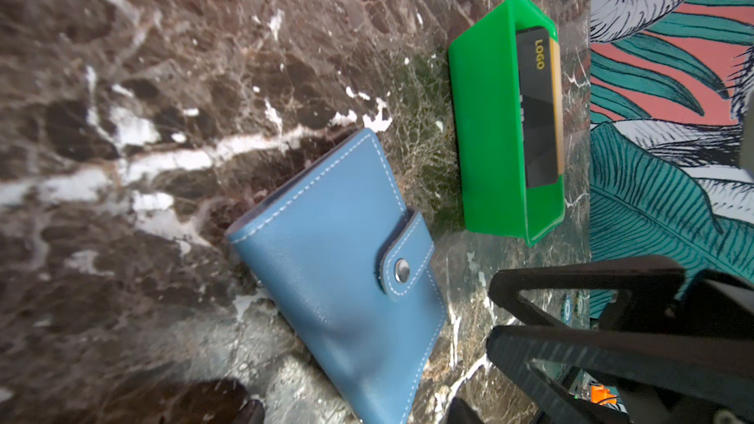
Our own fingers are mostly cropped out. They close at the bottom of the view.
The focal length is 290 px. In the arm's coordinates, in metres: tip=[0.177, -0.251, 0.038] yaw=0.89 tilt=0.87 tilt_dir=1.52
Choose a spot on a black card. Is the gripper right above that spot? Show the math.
Black card: at (534, 38)
Going straight down, the gripper lands at: (301, 387)
Gap right in the picture: about 0.133 m
Gap up in the picture: about 0.168 m
Picture right, in the arm's axes = (cos(yaw), sin(yaw)) = (cos(0.89), sin(0.89)) = (0.629, 0.777)
Picture up, in the arm's axes = (-sin(yaw), cos(yaw)) = (-0.777, 0.629)
Move = gap right * picture right + gap up * picture up = 0.133 * (0.629, 0.777) + 0.168 * (-0.777, 0.629) = (-0.047, 0.209) m
Target = tip + move = (0.177, -0.251) + (-0.047, 0.209) = (0.130, -0.042) m
Distance to move = sqrt((-0.047)^2 + 0.209^2) = 0.214 m
Lined up (within 0.02 m)? 0.214 >= 0.02, so no
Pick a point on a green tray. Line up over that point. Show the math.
Green tray: at (505, 210)
Going straight down, the gripper lands at: (301, 387)
Gap right in the picture: about 0.120 m
Gap up in the picture: about 0.073 m
Picture right, in the arm's axes = (cos(yaw), sin(yaw)) = (cos(0.89), sin(0.89)) = (0.629, 0.777)
Picture up, in the arm's axes = (-sin(yaw), cos(yaw)) = (-0.777, 0.629)
Move = gap right * picture right + gap up * picture up = 0.120 * (0.629, 0.777) + 0.073 * (-0.777, 0.629) = (0.019, 0.139) m
Target = tip + move = (0.177, -0.251) + (0.019, 0.139) = (0.196, -0.112) m
Distance to move = sqrt(0.019^2 + 0.139^2) = 0.140 m
Lined up to begin with (within 0.02 m)? 0.140 >= 0.02, so no
